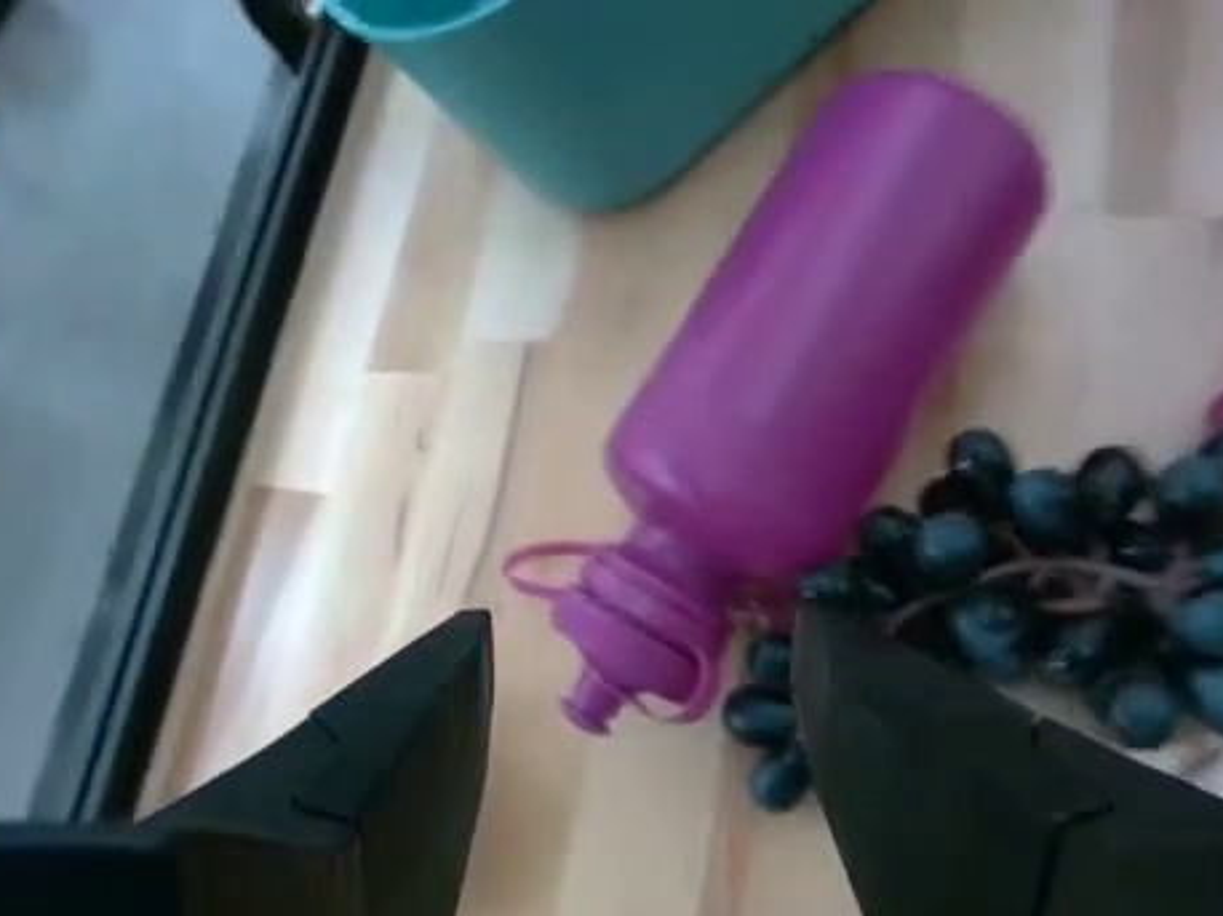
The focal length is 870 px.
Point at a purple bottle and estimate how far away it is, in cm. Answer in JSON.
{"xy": [754, 444], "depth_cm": 21.7}
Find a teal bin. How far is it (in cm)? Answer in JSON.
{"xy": [599, 89], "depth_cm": 27.3}
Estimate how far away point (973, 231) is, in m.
0.224
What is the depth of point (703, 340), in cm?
23.3
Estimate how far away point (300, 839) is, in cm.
5.5
